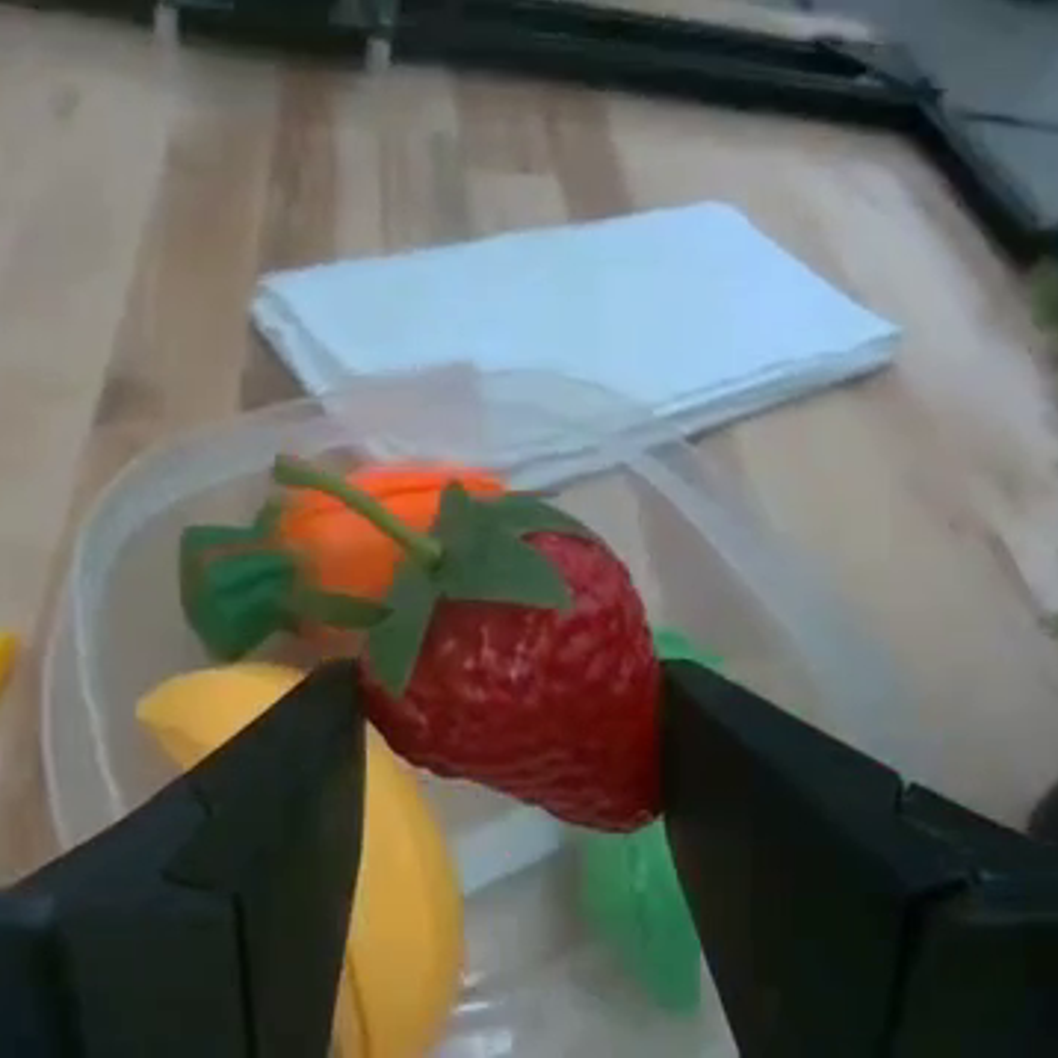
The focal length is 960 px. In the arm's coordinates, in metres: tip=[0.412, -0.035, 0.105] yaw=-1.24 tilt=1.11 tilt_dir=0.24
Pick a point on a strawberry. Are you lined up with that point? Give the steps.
Strawberry: at (512, 669)
Spot straight below the gripper: (510, 700)
Error right in the picture ≈ -0.004 m
Error up in the picture ≈ -0.005 m, ignoring height (the point only appears above the landing spot because of the viewpoint)
Picture right, in the arm's axes = (cos(yaw), sin(yaw)) = (cos(-1.24), sin(-1.24)) = (0.325, -0.946)
Picture up, in the arm's axes = (-sin(yaw), cos(yaw)) = (0.946, 0.325)
Move = error right * picture right + error up * picture up = -0.004 * (0.325, -0.946) + (-0.005) * (0.946, 0.325) = (-0.006, 0.002) m
Goal = tip + move = (0.412, -0.035) + (-0.006, 0.002) = (0.406, -0.033) m
Length of the move = sqrt((-0.006)^2 + 0.002^2) = 0.006 m
Lined up (within 0.02 m)? 0.006 < 0.02, so yes
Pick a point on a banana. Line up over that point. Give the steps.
Banana: at (202, 704)
Spot straight below the gripper: (510, 700)
Error right in the picture ≈ -0.040 m
Error up in the picture ≈ 0.049 m
Picture right, in the arm's axes = (cos(yaw), sin(yaw)) = (cos(-1.24), sin(-1.24)) = (0.325, -0.946)
Picture up, in the arm's axes = (-sin(yaw), cos(yaw)) = (0.946, 0.325)
Move = error right * picture right + error up * picture up = -0.040 * (0.325, -0.946) + 0.049 * (0.946, 0.325) = (0.033, 0.054) m
Goal = tip + move = (0.412, -0.035) + (0.033, 0.054) = (0.445, 0.019) m
Length of the move = sqrt(0.033^2 + 0.054^2) = 0.063 m
Lined up before the move (within 0.02 m)? 0.063 >= 0.02, so no
